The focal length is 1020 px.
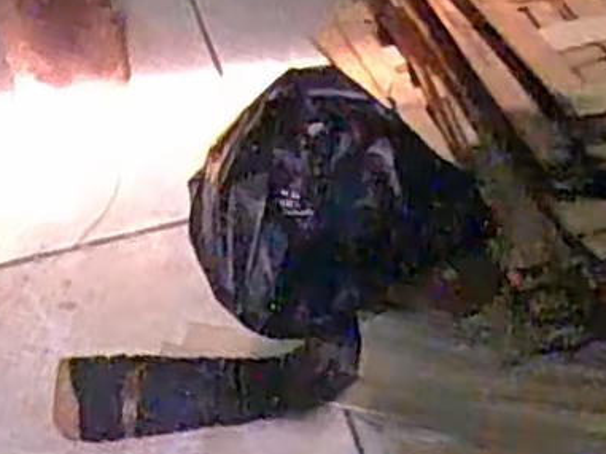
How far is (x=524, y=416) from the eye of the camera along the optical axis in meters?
0.61

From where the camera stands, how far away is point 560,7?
607 millimetres

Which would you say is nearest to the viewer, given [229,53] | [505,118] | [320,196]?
[505,118]

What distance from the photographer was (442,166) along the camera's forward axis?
641 millimetres

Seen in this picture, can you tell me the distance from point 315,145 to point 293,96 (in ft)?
0.12

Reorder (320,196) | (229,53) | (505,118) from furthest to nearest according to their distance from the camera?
(229,53) > (320,196) > (505,118)

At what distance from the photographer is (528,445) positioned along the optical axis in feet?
1.97

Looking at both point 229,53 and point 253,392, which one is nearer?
point 253,392

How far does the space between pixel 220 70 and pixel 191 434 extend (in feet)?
1.07

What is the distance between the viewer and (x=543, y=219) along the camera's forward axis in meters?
0.59

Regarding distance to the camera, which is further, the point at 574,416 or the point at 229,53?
the point at 229,53

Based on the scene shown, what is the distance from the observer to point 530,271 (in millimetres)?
607

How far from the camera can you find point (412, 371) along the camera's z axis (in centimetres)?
62.3

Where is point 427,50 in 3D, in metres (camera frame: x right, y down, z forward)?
(0.086, -0.122, 0.695)

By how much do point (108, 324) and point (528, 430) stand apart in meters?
0.27

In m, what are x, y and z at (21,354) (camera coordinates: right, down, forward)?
(-0.177, 0.079, 0.662)

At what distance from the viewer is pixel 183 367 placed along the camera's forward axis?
63.5 centimetres

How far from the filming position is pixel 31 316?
2.204 feet

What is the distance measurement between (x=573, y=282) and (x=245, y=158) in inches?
8.48

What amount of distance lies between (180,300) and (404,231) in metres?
0.15

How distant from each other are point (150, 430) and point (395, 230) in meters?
0.19

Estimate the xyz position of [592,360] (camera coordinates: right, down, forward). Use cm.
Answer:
(17.1, 7.8, 60.6)
